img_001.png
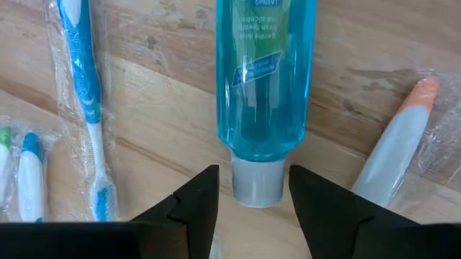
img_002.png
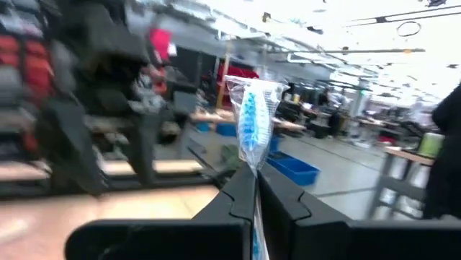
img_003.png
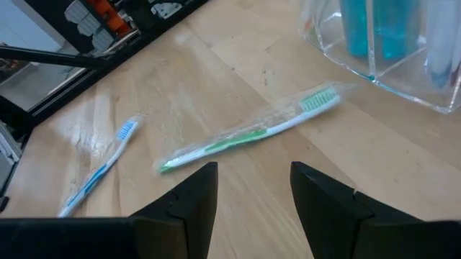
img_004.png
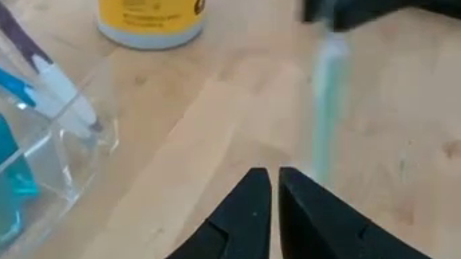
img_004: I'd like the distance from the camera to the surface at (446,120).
14.5 in
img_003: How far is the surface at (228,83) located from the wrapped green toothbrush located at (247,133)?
3.7 in
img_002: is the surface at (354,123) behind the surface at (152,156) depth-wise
yes
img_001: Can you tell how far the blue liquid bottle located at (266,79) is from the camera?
3.0 in
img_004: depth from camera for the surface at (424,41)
17.6 in
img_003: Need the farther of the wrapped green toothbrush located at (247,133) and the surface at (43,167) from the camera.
the surface at (43,167)
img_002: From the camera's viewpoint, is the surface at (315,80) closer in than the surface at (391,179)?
no
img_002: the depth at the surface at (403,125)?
95.3 in
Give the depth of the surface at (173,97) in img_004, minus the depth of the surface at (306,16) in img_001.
11.3 in
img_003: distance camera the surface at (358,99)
7.5 in
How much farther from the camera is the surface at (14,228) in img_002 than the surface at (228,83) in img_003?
3.4 in
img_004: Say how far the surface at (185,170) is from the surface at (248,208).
9.1 in
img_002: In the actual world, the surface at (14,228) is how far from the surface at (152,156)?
13.7 in
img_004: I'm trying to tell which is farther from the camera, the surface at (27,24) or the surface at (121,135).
the surface at (27,24)
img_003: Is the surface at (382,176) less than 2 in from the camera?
no
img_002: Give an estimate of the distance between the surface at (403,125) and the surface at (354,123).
136.2 in
